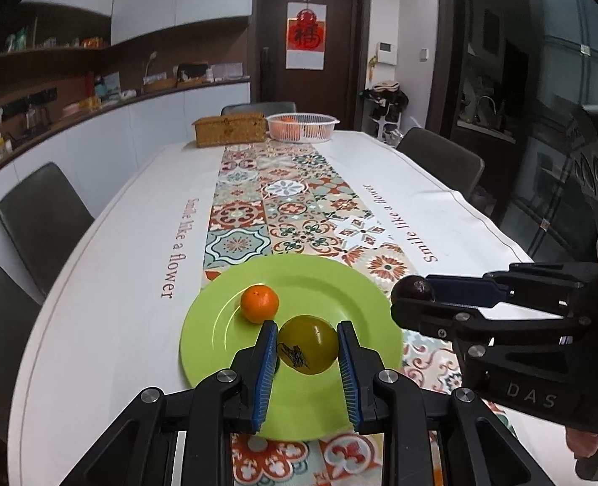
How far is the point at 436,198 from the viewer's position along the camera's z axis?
53.6cm

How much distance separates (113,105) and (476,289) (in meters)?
1.890

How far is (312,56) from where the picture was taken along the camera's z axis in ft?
5.924

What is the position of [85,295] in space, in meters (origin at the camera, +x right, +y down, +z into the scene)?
(-0.316, 0.069, 0.278)

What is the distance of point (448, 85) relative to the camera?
136.6 cm

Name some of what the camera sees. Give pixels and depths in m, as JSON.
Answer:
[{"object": "yellow-green round fruit", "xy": [307, 347], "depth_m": 0.100}, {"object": "wicker box", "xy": [230, 130], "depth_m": 0.813}, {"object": "patterned runner", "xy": [284, 203], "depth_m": 0.475}, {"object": "green plate", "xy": [212, 334], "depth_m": 0.234}, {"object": "orange tangerine", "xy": [259, 303], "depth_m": 0.241}]

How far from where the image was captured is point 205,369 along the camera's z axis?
0.199m

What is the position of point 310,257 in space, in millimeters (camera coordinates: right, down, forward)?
(14, 18, 319)

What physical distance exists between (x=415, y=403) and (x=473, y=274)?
357 mm

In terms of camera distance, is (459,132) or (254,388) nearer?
(254,388)

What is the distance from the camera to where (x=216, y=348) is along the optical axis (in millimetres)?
222

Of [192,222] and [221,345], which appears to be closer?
[221,345]

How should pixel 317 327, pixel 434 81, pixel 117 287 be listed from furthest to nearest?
pixel 434 81 > pixel 117 287 > pixel 317 327

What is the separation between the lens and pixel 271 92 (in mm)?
1944

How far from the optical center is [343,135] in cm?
97.7

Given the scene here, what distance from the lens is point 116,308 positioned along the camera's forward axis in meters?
0.265

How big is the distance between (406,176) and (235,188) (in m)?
0.434

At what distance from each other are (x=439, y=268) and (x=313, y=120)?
0.840 m
